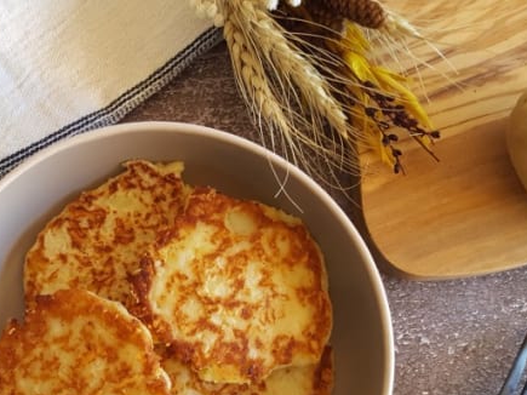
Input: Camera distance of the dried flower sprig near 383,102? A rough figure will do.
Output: Around 49 centimetres.
